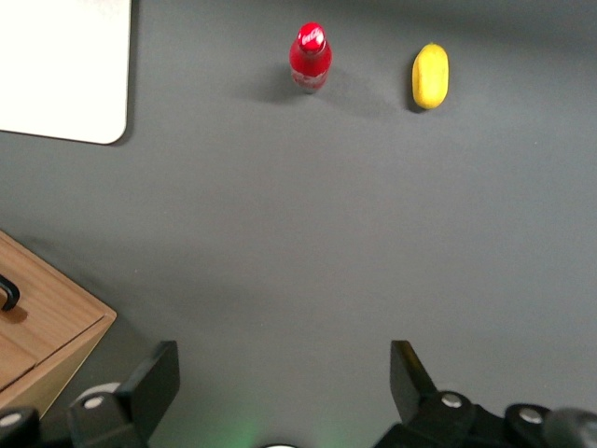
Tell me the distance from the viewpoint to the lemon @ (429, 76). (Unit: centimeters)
Approximately 49.3 cm
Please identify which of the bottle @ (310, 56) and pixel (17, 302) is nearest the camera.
The bottle @ (310, 56)
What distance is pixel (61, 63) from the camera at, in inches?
Approximately 20.7 in
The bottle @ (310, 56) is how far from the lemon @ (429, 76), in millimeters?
Approximately 195 mm
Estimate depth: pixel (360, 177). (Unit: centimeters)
Approximately 55.9 cm
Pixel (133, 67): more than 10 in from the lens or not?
Yep
